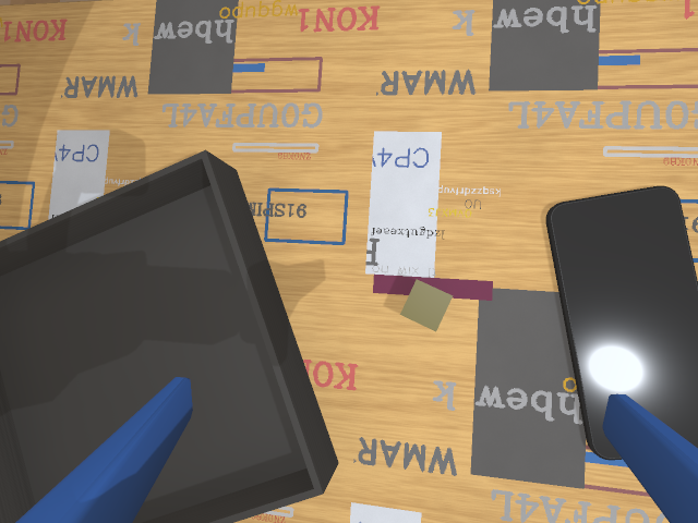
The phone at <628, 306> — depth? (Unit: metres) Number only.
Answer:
0.274
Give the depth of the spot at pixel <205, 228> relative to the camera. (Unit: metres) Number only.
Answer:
0.328
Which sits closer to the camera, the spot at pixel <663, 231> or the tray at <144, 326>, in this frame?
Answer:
spot at pixel <663, 231>
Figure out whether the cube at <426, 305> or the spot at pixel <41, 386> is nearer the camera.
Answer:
cube at <426, 305>
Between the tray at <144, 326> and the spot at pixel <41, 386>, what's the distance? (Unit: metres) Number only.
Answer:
0.095
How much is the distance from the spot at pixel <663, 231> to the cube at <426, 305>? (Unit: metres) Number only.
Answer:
0.149
